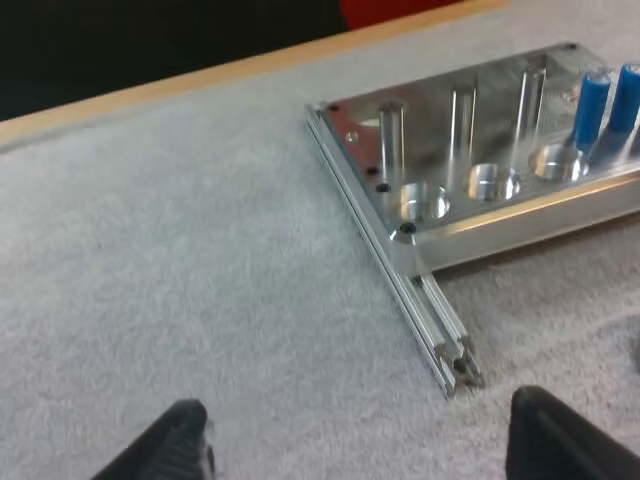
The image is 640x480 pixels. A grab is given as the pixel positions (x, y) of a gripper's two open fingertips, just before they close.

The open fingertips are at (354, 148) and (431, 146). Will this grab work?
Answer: Yes

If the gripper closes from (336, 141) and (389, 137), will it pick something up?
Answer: No

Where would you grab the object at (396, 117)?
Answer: [[365, 146], [419, 142]]

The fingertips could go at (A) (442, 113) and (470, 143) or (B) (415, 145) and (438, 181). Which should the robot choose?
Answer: A

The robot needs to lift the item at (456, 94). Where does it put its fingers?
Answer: [[444, 109], [479, 145]]

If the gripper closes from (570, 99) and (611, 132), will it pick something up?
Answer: Yes

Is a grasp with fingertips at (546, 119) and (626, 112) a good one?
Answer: No

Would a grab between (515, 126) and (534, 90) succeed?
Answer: Yes

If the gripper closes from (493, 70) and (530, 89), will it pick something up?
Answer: No

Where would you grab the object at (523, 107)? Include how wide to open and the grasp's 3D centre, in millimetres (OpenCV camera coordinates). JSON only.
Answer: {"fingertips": [[502, 107], [555, 110]], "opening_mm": 38, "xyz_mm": [146, -107, 460]}

